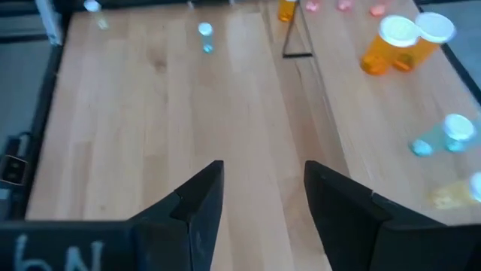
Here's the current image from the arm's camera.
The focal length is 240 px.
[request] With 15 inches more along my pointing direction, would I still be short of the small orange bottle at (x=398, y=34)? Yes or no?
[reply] no
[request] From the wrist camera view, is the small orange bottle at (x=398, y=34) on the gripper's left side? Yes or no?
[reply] no
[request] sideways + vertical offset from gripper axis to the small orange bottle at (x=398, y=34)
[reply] 7.4 inches right and 2.6 inches up
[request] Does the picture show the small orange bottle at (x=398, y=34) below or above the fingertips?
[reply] above
